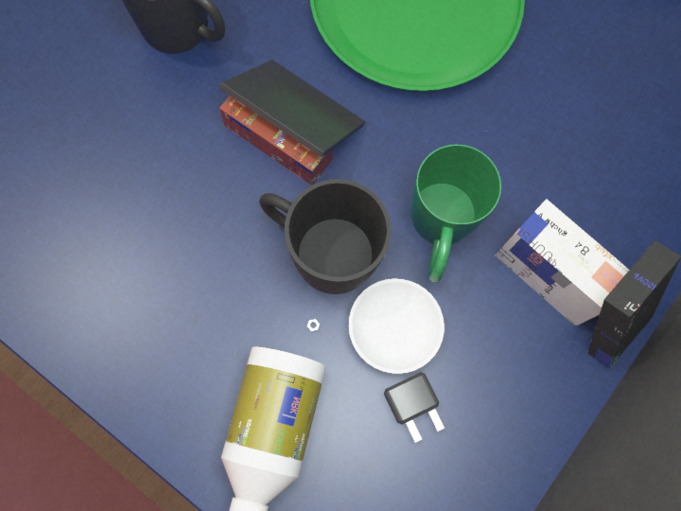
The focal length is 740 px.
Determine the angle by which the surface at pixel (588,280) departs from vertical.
about 90 deg

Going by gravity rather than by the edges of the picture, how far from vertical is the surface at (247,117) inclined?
about 90 deg

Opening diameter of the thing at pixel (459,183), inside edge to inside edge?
about 6.9 centimetres

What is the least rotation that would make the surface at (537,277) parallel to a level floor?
about 90 deg

